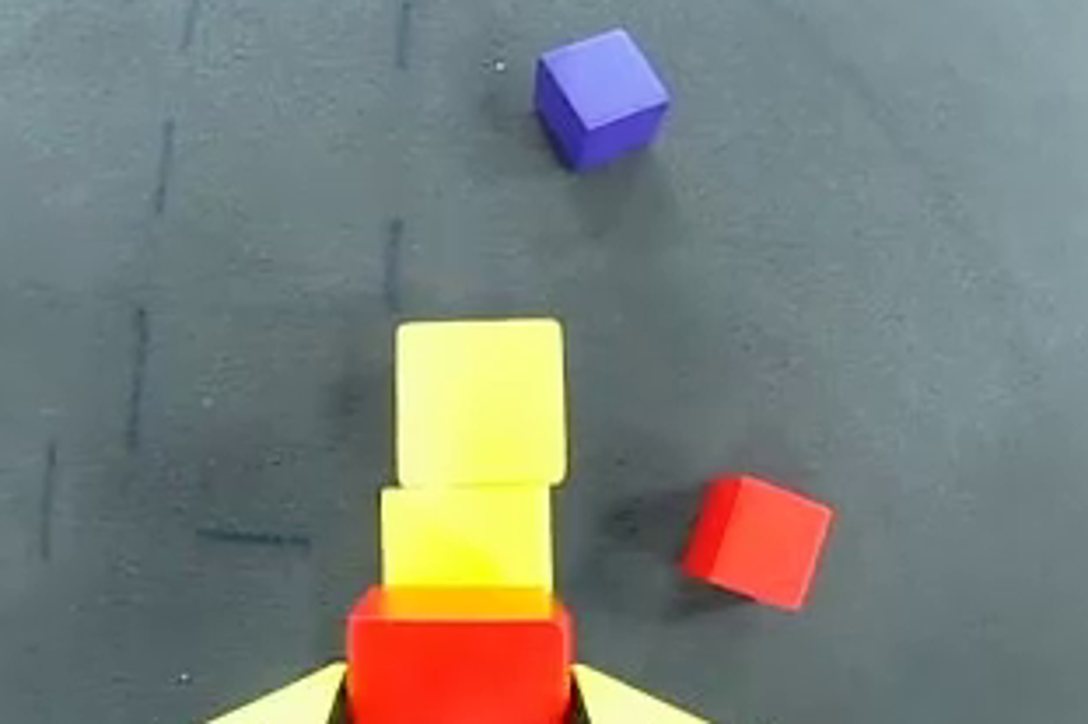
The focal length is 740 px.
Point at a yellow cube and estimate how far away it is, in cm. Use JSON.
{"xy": [474, 382], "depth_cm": 13.5}
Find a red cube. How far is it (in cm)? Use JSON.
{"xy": [760, 536], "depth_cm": 18.8}
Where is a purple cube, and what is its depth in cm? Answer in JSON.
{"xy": [599, 92], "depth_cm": 20.7}
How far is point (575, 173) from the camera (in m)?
0.235
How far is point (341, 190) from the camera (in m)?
0.236
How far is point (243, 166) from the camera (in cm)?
23.8
